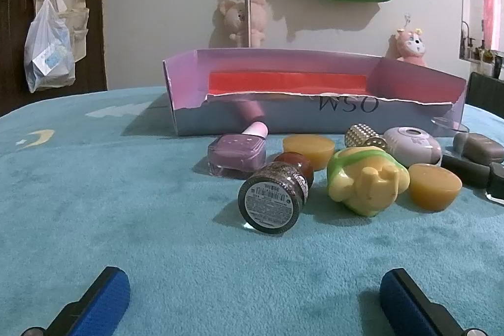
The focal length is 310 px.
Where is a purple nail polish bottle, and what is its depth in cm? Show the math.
Pixel: (235, 156)
Opposite edges: (208, 166), (265, 143)
Size in the image = sqrt((265 - 208)^2 + (166 - 143)^2) = 61 px
True size ≈ 4.1 cm
Depth = focal length * true size / size in the image = 310 * 4.1 / 61 = 20.8 cm
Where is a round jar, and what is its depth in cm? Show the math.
Pixel: (273, 196)
Opposite edges: (251, 225), (296, 169)
Size in the image = sqrt((296 - 251)^2 + (225 - 169)^2) = 72 px
True size ≈ 3.5 cm
Depth = focal length * true size / size in the image = 310 * 3.5 / 72 = 15.1 cm
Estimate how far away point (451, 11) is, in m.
1.091
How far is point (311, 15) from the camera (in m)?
1.164
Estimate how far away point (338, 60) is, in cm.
45.3
